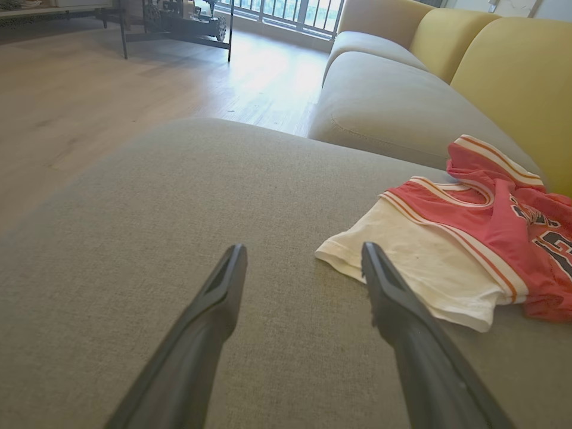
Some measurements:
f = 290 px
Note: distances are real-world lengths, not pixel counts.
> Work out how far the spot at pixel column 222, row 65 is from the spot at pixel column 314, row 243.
221.0 centimeters.
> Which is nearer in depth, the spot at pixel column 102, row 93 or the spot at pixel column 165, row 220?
The spot at pixel column 165, row 220.
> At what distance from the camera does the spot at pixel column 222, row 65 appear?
212.3 centimeters.
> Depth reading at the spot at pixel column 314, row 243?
25.3 centimeters.
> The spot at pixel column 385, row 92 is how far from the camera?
84.0 centimeters.
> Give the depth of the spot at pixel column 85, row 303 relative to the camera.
18.8 centimeters.
